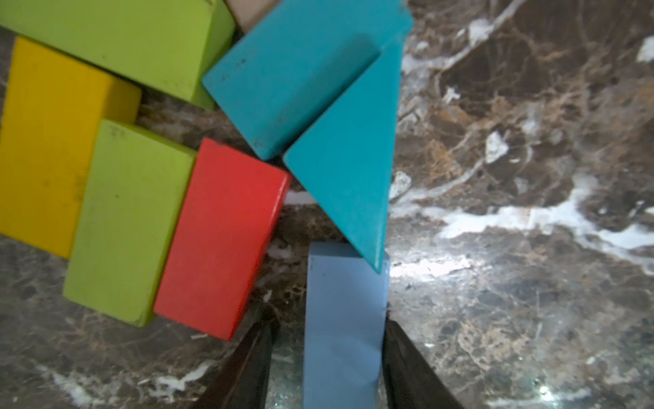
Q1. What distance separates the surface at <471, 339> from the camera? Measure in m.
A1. 0.099

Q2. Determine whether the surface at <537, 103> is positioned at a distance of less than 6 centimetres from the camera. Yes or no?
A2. No.

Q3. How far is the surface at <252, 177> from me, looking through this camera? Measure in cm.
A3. 7.3

